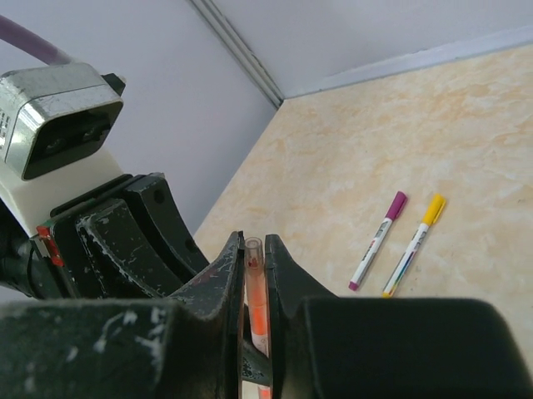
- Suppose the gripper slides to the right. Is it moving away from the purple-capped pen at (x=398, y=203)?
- nope
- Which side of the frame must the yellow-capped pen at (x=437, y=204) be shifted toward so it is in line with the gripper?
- left
